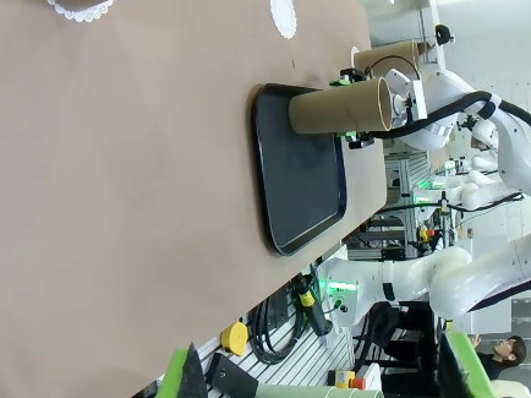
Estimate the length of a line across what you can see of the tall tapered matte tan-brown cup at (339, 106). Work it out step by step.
Actual size: about 7.2 cm
Edges: (338, 85), (341, 131)
Apparent size = sqrt((341 - 338)^2 + (131 - 85)^2) = 46 px
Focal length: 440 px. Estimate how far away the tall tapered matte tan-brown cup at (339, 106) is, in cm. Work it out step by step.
Distance = focal length * actual size / apparent size = 440 * 7.2 / 46 = 68.9 cm
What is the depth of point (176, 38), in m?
0.466
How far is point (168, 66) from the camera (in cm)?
45.4
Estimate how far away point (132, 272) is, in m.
0.395
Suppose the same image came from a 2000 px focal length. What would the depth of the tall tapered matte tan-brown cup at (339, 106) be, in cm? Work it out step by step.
Distance = focal length * actual size / apparent size = 2000 * 7.2 / 46 = 313.0 cm
